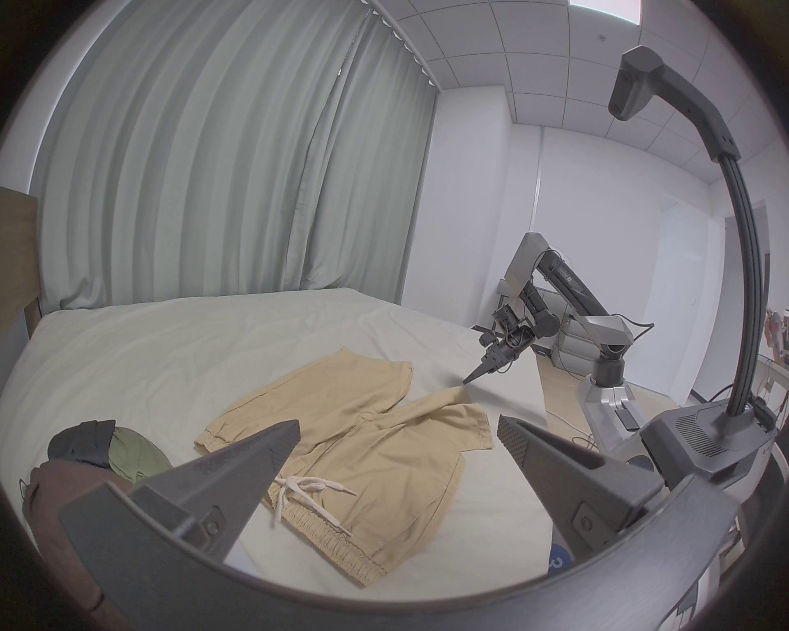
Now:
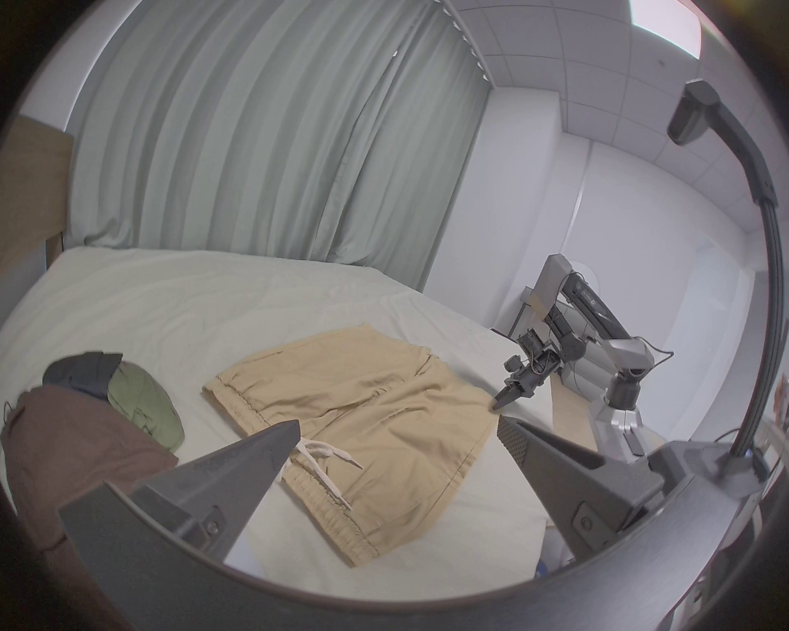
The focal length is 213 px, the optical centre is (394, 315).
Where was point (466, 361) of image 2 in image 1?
[449, 367]
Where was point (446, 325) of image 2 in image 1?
[426, 334]
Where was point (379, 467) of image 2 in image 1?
[372, 491]
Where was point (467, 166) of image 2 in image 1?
[424, 173]
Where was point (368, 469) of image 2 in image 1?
[362, 494]
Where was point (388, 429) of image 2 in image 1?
[378, 452]
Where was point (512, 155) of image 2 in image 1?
[466, 154]
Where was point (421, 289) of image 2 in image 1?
[398, 300]
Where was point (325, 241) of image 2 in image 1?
[296, 270]
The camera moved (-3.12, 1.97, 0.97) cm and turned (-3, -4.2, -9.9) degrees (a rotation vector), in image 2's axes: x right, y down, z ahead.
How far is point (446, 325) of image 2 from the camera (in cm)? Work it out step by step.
In image 1: (426, 334)
Lens distortion: small
Corrected for the turn = (426, 334) rotated by (3, 4.2, 9.9) degrees = (439, 330)
Parallax in x = 439 − 446 = -7 px, too small to triangulate
Estimated depth ≈ 94.8 cm
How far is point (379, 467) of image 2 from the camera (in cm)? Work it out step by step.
In image 1: (372, 491)
Lens distortion: too large to triangulate
Estimated depth ≈ 24.5 cm
